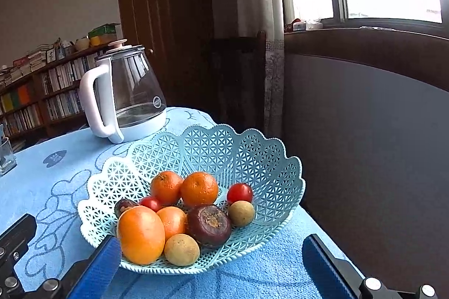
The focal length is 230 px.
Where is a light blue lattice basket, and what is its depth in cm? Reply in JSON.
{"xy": [247, 157], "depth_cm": 26.6}
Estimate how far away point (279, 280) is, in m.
0.154
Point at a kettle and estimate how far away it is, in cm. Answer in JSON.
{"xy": [127, 106], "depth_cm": 40.6}
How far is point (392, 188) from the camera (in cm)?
46.3
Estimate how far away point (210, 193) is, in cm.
22.3
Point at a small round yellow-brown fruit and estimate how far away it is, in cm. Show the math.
Pixel: (182, 250)
Edges: (168, 239), (195, 261)
Size in the image = √((195 − 168)² + (261 − 239)²) = 35 px
Physical size ≈ 2.6 cm
Distance = focal length × physical size ÷ size in the image = 230 × 2.6 ÷ 35 = 17.1 cm
